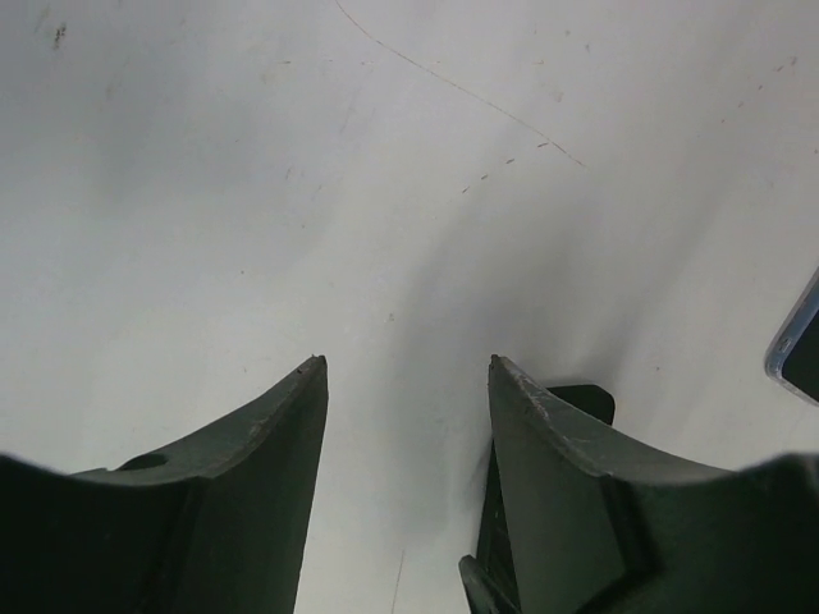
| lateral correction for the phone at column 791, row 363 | Right |
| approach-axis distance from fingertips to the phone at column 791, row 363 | 10.1 cm |
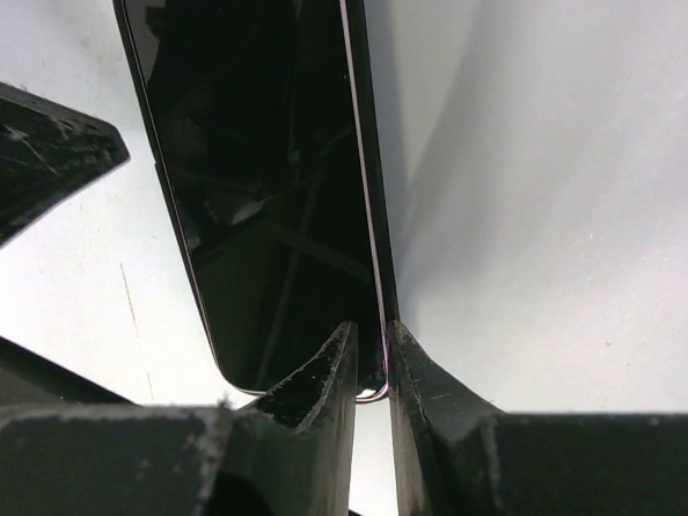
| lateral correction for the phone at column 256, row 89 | Left |
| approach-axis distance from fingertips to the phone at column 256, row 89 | 4.6 cm |
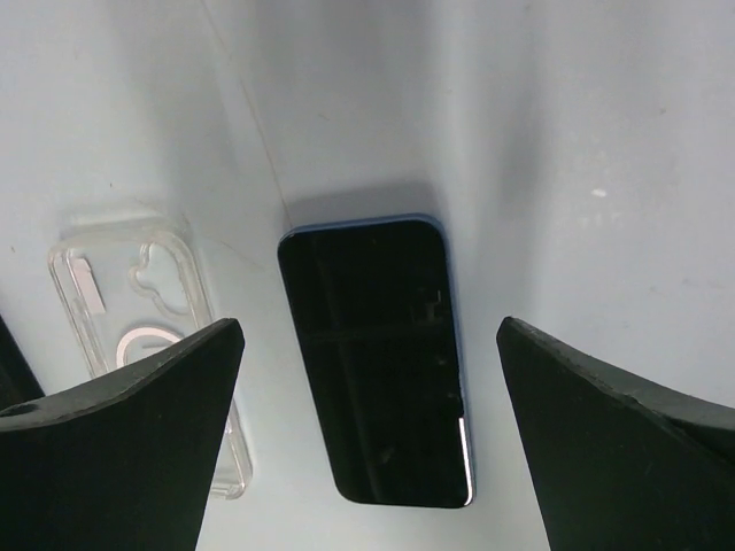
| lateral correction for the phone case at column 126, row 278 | Left |
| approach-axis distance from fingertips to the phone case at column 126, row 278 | 5.8 cm |
